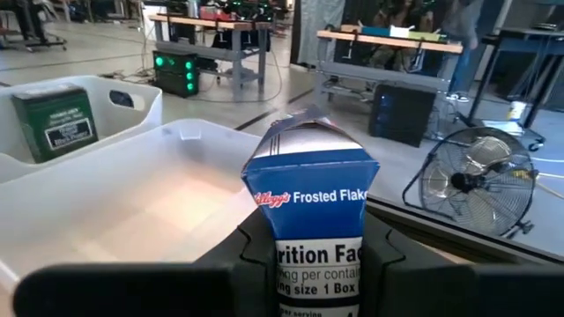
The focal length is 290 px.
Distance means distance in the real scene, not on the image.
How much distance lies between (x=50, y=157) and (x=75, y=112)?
0.052 m

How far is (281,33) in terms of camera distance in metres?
5.428

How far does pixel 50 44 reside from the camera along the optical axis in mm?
5092

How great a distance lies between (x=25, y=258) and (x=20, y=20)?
6.605 meters

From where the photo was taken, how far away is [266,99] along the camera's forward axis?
3472 mm

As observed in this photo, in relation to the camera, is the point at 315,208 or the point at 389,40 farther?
the point at 389,40

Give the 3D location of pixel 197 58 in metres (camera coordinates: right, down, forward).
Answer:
(-0.954, -1.131, 3.294)

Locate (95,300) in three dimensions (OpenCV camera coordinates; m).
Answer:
(-0.023, 0.018, 0.035)

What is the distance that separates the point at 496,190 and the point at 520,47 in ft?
8.640

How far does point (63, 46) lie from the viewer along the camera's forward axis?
5114 mm

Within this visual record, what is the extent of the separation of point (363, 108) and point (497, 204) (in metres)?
2.207

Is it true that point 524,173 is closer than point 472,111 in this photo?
Yes

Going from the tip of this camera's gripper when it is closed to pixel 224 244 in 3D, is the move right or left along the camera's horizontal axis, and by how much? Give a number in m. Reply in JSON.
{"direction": "left", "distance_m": 0.024}

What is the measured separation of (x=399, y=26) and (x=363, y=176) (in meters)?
2.983

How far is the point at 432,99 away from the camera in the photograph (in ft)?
7.698

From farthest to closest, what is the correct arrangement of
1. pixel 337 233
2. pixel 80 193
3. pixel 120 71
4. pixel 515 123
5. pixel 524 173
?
pixel 120 71 → pixel 515 123 → pixel 524 173 → pixel 80 193 → pixel 337 233

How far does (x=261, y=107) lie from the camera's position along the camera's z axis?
318.8cm

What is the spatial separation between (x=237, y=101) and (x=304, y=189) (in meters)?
3.337

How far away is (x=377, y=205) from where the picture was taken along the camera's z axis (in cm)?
26.4

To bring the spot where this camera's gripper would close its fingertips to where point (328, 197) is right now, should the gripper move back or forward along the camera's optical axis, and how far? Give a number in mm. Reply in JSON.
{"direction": "back", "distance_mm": 37}

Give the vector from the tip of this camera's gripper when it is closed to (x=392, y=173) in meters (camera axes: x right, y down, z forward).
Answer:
(0.811, 0.102, 1.986)

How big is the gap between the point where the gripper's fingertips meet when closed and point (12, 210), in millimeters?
195

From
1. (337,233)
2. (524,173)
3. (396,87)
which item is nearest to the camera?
(337,233)

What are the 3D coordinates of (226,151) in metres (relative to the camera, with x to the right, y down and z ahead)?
(-0.054, -0.005, 0.290)

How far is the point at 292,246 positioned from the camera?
72mm

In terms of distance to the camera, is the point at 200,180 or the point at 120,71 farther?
the point at 120,71

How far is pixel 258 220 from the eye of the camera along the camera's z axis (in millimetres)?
80
